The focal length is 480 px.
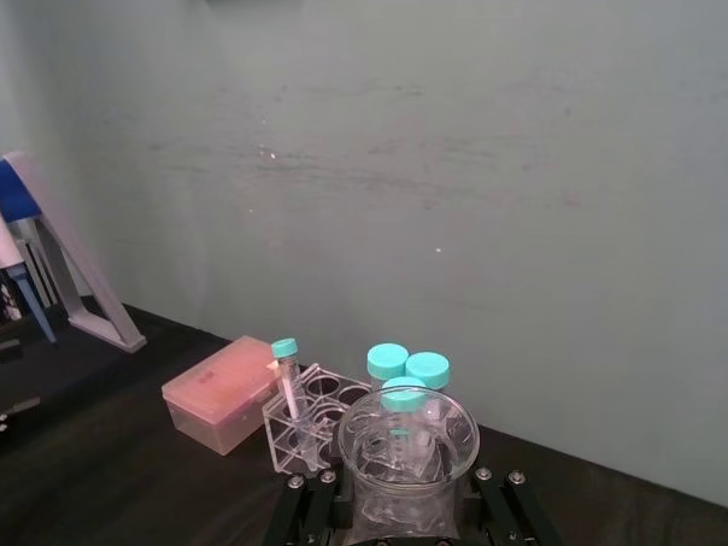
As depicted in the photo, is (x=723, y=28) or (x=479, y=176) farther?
(x=479, y=176)

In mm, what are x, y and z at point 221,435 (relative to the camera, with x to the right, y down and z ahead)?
(-136, 155, 453)

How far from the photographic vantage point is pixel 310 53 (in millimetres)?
747

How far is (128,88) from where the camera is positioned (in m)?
1.030

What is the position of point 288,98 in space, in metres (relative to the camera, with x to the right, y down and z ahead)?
(-0.128, -0.297, 0.801)

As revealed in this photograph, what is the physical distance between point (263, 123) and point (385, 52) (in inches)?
10.94

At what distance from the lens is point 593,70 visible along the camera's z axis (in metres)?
0.546

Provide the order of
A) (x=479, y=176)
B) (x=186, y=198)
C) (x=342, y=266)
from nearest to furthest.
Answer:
(x=479, y=176), (x=342, y=266), (x=186, y=198)

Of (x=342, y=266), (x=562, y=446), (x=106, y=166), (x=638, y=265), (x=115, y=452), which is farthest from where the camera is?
(x=106, y=166)

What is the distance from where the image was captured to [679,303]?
581mm

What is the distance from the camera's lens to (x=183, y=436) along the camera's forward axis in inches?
18.92

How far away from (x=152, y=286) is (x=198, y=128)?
0.505 m

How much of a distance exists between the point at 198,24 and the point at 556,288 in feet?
2.518

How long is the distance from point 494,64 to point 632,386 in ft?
1.549

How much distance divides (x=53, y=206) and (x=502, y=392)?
0.691 m

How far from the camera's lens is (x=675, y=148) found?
20.82 inches

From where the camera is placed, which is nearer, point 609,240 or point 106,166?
point 609,240

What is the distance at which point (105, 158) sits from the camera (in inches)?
46.17

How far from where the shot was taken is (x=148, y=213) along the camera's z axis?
115.0 centimetres

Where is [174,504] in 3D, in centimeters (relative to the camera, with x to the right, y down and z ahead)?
(-16.4, 20.0, 41.0)

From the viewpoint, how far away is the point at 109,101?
1084 mm

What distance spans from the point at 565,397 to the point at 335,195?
1.600 ft
